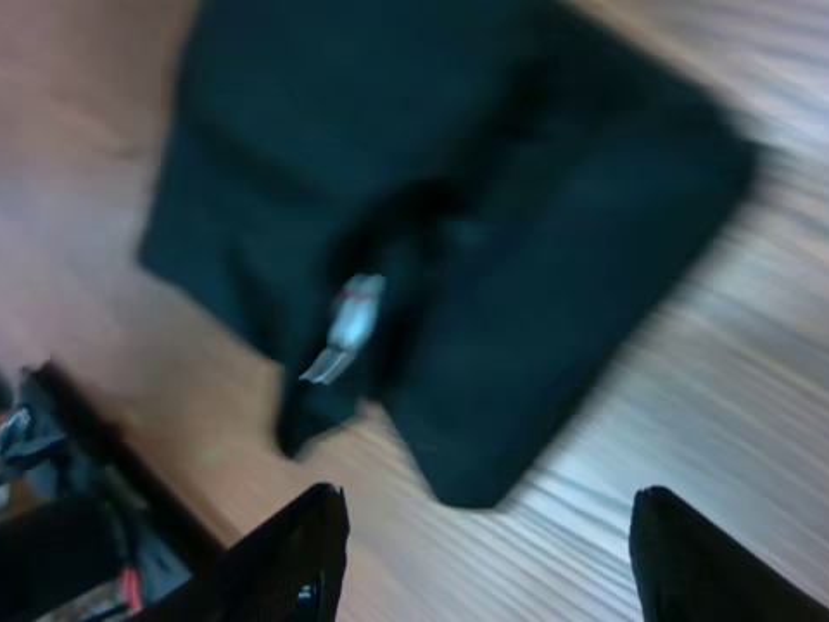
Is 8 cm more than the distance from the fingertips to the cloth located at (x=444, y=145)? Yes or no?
No
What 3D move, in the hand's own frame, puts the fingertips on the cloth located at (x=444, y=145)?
1.6 cm left; 4.1 cm up; 13.5 cm forward
